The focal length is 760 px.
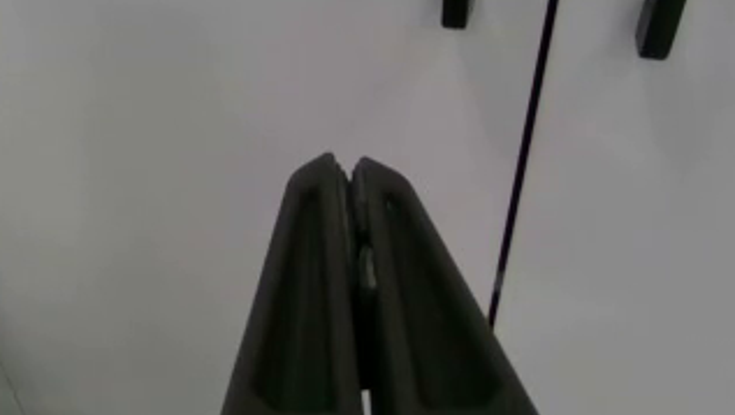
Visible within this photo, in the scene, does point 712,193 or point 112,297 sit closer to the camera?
point 712,193

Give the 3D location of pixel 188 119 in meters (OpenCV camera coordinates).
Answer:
(-0.100, -0.048, 0.410)

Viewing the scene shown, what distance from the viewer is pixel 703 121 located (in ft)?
1.153

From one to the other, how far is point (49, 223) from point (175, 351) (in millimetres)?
130

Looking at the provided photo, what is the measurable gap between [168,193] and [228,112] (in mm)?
78

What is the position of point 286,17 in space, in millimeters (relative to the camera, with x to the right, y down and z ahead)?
(-40, -90, 359)

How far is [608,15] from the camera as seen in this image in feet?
1.084

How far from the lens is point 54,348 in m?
0.582

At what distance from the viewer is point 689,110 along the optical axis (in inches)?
13.77

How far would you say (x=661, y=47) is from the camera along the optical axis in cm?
31.4

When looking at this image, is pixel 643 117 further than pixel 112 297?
No

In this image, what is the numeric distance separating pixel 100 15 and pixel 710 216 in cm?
32.0

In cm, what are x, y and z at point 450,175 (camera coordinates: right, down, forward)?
(4.1, -1.6, 39.7)

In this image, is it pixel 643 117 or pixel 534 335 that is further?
pixel 534 335

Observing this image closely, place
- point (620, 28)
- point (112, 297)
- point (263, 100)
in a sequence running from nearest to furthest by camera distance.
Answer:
point (620, 28)
point (263, 100)
point (112, 297)

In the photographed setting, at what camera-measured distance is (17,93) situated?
0.426 metres

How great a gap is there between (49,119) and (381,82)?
0.205 meters

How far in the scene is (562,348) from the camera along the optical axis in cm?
45.5

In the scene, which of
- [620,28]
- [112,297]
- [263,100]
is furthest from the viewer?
[112,297]

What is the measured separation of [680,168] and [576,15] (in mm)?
93

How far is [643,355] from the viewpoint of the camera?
1.458 ft

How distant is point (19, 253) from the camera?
1.698ft

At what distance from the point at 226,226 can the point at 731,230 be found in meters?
0.271
